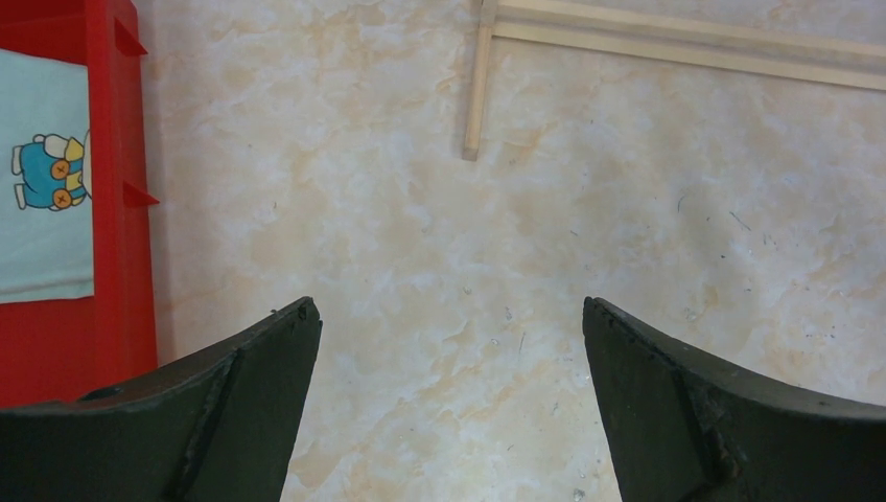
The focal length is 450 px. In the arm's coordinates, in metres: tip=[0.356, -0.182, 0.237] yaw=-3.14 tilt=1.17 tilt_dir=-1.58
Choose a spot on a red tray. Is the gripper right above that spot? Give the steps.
Red tray: pixel (78, 344)
Spot straight below the gripper: (443, 357)
Offset right in the image ≈ -0.279 m
Offset up in the image ≈ 0.005 m
Image right, in the arm's axes = (cos(yaw), sin(yaw)) = (cos(-3.14), sin(-3.14)) = (-1.000, -0.002)
Image up, in the arm's axes = (-sin(yaw), cos(yaw)) = (0.002, -1.000)
Move = offset right * image right + offset up * image up = -0.279 * (-1.000, -0.002) + 0.005 * (0.002, -1.000) = (0.279, -0.004) m
Target = tip + move = (0.356, -0.182) + (0.279, -0.004) = (0.635, -0.186) m
Distance to move = sqrt(0.279^2 + (-0.004)^2) = 0.279 m
Lined up (within 0.02 m)? 0.279 >= 0.02, so no
